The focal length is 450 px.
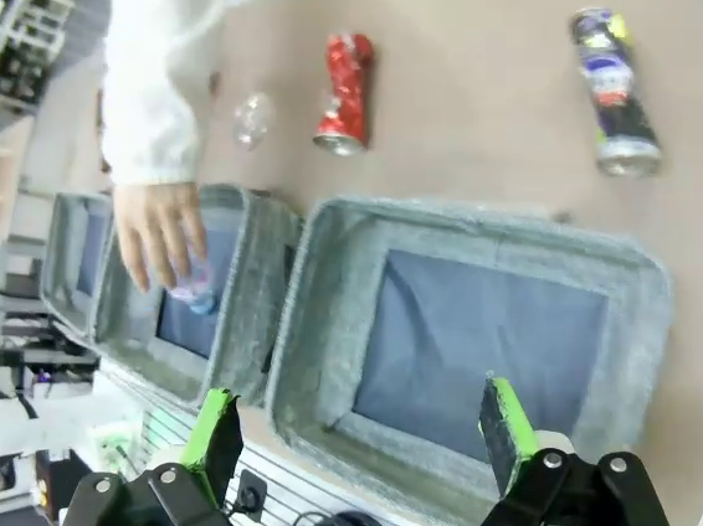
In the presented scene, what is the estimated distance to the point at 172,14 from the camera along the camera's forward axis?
35.9cm

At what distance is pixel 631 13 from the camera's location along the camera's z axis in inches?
12.56

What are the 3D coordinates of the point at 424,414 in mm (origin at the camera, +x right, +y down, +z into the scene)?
(65, 134, 379)

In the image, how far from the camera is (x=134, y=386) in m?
0.862

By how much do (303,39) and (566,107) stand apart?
34.7 cm

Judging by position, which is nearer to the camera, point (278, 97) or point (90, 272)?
point (278, 97)

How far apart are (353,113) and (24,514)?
4.283m

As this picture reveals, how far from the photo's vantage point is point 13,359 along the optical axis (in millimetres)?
1806

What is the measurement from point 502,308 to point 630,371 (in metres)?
0.127

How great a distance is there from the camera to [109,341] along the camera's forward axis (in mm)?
557

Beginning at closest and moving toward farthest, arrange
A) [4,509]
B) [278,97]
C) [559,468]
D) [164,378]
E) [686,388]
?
[559,468] < [686,388] < [164,378] < [278,97] < [4,509]

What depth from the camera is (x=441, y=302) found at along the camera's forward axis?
0.385m

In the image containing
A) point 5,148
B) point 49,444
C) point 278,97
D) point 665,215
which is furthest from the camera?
point 5,148

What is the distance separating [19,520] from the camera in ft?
8.530

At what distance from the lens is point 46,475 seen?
5.434ft

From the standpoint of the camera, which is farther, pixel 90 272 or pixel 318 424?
pixel 90 272

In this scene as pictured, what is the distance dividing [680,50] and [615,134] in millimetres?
141

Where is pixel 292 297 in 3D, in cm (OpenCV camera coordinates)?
(-4.9, 2.8, 37.1)

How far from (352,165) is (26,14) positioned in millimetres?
4938

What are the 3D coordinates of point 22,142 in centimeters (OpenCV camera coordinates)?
(-172.1, -64.9, 186.1)

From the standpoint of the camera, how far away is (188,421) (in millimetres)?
767

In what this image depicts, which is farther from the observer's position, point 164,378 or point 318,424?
point 164,378

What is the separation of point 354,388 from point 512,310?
0.166 meters
